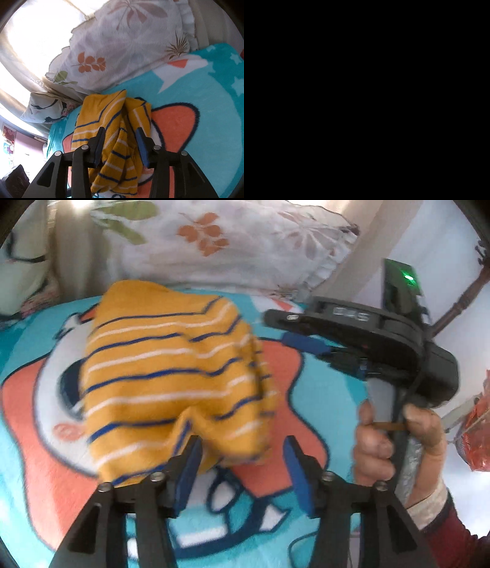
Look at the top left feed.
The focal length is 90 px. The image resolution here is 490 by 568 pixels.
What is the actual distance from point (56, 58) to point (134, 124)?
29.9 cm

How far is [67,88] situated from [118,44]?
320mm

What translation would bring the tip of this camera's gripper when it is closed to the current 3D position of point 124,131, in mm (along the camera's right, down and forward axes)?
(6, 10, 28)

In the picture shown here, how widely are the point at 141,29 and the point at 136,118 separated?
18.8 cm

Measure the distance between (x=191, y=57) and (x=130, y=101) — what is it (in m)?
0.213

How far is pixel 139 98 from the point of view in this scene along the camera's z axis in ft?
0.782

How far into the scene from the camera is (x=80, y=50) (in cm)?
18.4

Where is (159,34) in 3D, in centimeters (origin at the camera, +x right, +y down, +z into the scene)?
(8.4, -15.3, 15.0)

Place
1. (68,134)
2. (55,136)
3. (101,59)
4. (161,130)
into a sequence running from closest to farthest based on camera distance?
(161,130) < (101,59) < (68,134) < (55,136)

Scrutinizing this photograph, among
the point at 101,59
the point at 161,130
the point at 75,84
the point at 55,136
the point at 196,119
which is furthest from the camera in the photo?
the point at 55,136

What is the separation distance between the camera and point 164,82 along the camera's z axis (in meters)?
0.208

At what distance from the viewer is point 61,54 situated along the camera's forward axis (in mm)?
214

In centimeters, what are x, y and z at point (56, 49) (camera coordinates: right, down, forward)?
(-20.1, -17.4, 20.8)

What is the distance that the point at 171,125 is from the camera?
16.3 centimetres

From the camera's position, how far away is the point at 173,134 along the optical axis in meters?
0.154

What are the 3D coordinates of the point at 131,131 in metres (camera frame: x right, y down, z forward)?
(0.022, 0.054, 0.183)

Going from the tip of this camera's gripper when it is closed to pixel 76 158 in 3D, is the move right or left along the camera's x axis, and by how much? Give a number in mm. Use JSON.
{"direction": "left", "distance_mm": 35}

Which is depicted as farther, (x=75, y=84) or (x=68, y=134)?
(x=68, y=134)

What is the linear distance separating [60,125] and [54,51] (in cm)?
43.9

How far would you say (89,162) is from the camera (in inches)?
2.41

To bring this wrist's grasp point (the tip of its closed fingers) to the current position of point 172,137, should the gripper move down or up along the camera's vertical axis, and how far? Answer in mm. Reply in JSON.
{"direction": "down", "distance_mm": 26}

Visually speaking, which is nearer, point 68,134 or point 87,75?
point 87,75

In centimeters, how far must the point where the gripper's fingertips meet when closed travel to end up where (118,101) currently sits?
7.4

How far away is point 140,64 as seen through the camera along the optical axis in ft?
0.751

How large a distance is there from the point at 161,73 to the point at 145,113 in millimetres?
118

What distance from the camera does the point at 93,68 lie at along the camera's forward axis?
22.9 cm

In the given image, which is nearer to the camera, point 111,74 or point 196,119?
point 196,119
